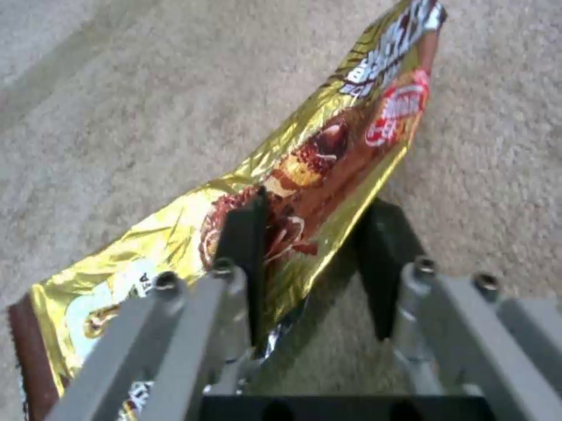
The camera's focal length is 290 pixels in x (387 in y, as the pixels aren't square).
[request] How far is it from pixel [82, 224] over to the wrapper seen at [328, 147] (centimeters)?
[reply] 13.0
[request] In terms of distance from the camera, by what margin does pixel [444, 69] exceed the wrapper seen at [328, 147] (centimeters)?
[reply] 2.4
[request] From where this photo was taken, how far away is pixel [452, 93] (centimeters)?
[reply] 14.1
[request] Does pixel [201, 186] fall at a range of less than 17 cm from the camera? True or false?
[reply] true
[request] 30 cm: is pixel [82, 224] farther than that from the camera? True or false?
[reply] false
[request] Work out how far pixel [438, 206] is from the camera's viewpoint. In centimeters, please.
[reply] 12.1
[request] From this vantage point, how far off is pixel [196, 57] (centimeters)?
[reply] 18.5
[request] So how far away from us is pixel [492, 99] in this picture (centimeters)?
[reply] 13.6
